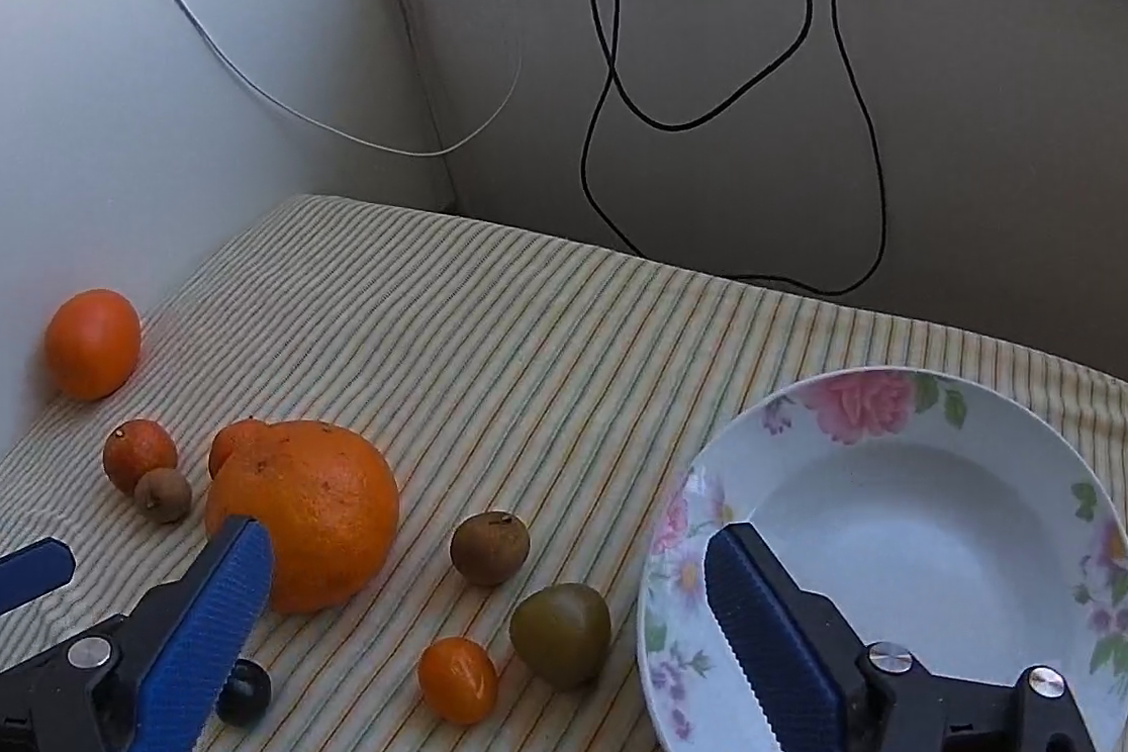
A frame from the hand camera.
> A caption banner slides in from one edge of the photo. From which edge, bottom or top, must it come to cover the small orange fruit at 457,679 before the large orange at 318,510? Answer in JSON.
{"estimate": "bottom"}
> Would denying that the brown fruit at 490,548 is to the left of the large orange at 318,510 be a mistake? Answer in JSON.
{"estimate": "no"}
> If this photo were cut into a left photo and a right photo, which one, right or left, would the large orange at 318,510 mostly be missing from? Answer in JSON.
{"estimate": "right"}
